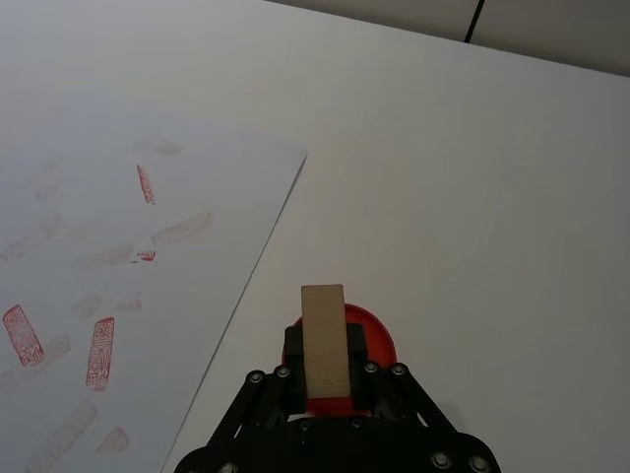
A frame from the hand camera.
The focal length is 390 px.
Prompt: What's the distance from my viewpoint to the spot at (443, 231), in cm? A rough figure will do. Reply in plain English.
Response: Its depth is about 26 cm.

Prompt: What's the as-the-crow-flies distance from the spot at (48, 73) to the spot at (582, 294), in cm? A rough figure will do. Reply in plain English.
Response: I'd say 43 cm.

Prompt: Between the spot at (443, 231) and the spot at (387, 186), how far is it, in cm? A rough figure will do. Reply in plain English.
Response: Approximately 5 cm.

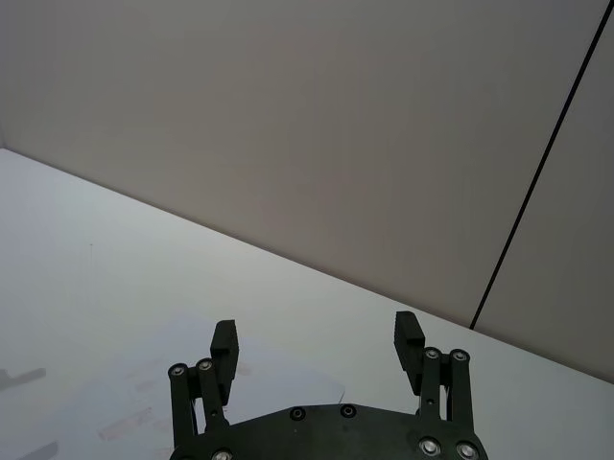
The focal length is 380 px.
Prompt: What's the distance from my viewpoint to the spot at (149, 177), in cm? A rough figure will do. Reply in plain English.
Response: Its depth is about 62 cm.

Prompt: What's the as-the-crow-flies distance from the spot at (383, 76) to the spot at (400, 394), in cm? A rough figure will do. Reply in plain English.
Response: I'd say 32 cm.

Prompt: Between the spot at (145, 133) and the spot at (149, 177), how far is it, in cm? A rough figure will do. Reply in plain English.
Response: Approximately 7 cm.

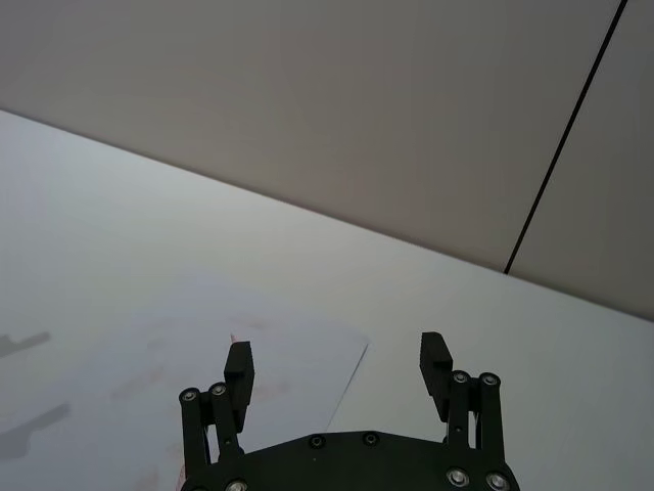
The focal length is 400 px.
Prompt: What's the distance from my viewpoint to the spot at (621, 274), in cm? A rough figure will do. Reply in plain English.
Response: Its depth is about 38 cm.

Prompt: What's the as-the-crow-flies distance from the spot at (527, 213) to the spot at (130, 257), in cm? A rough figure will do. Reply in plain English.
Response: I'd say 41 cm.

Prompt: Between the spot at (307, 84) and the spot at (94, 125), how far is it, in cm? A rough figure will do. Reply in plain English.
Response: Approximately 39 cm.

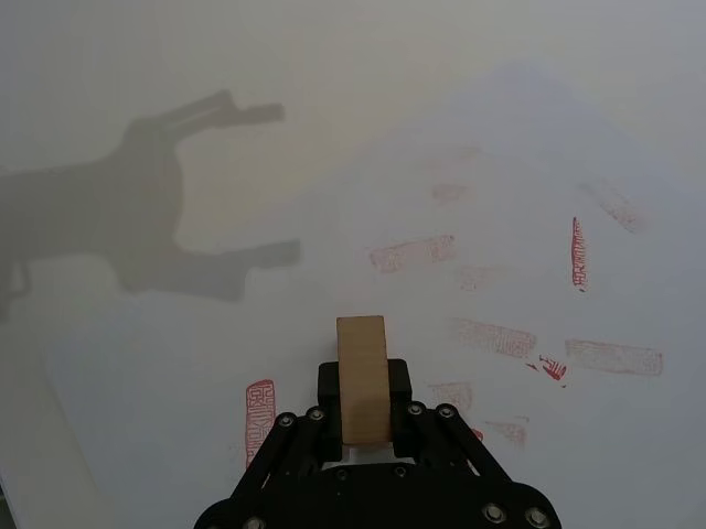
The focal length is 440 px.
Prompt: What's the distance from my viewpoint to the spot at (480, 357), in cm? A rough figure will do. Reply in plain English.
Response: Its depth is about 19 cm.

Prompt: What's the as-the-crow-flies distance from the spot at (614, 38) to the spot at (480, 357), in cm? A rough figure will do. Reply in plain English.
Response: I'd say 19 cm.

Prompt: Between the spot at (676, 255) and the spot at (357, 223), how far is it, in cm? A rough figure will do. Reply in plain English.
Response: Approximately 14 cm.

